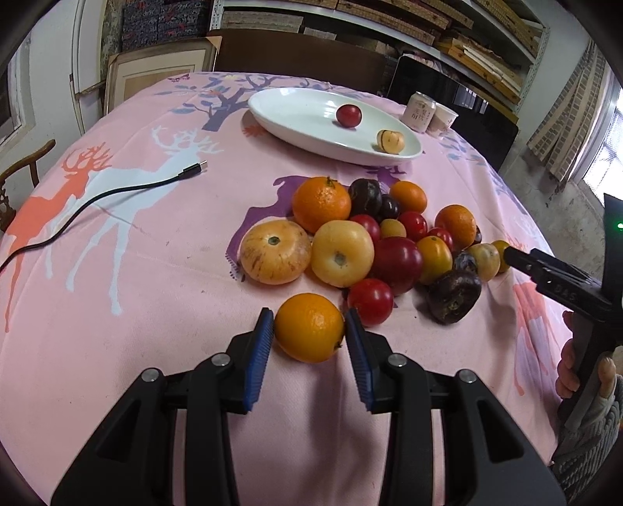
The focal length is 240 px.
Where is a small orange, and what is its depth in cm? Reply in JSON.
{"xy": [321, 201], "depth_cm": 16.7}
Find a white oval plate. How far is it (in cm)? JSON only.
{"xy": [299, 116], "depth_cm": 32.2}
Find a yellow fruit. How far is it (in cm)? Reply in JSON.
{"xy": [390, 227], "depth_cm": 18.3}
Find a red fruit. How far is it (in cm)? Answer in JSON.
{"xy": [370, 297], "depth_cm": 13.5}
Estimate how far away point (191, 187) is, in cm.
18.9
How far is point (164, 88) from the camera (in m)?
0.348
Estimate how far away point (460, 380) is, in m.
0.061
